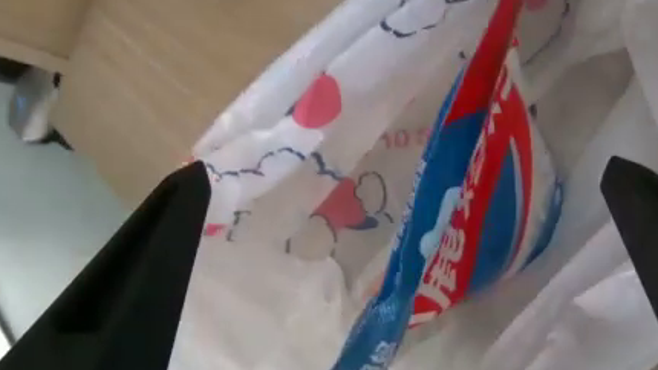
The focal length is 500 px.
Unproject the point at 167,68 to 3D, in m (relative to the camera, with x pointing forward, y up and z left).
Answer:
(0.433, 0.098, 0.135)

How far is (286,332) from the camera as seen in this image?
0.284m

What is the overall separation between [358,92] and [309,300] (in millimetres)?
142

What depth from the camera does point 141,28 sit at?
0.462 meters

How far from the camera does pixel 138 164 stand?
1.420 feet

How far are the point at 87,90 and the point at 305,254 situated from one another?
0.311m

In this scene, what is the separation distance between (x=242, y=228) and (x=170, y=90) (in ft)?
0.651

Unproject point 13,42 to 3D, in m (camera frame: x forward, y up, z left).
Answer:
(0.519, 0.141, 0.312)

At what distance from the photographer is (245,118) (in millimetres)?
221

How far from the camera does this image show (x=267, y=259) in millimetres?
297

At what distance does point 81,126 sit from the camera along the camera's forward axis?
0.488 metres

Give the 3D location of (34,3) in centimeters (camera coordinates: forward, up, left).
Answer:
(50.9, 17.6, 28.5)

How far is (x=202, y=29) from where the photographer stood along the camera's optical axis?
41.6cm

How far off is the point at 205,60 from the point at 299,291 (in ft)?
0.691

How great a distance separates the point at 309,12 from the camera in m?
0.356

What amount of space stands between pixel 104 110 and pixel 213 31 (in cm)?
14.0

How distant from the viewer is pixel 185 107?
0.412 metres

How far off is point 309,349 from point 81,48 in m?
0.396
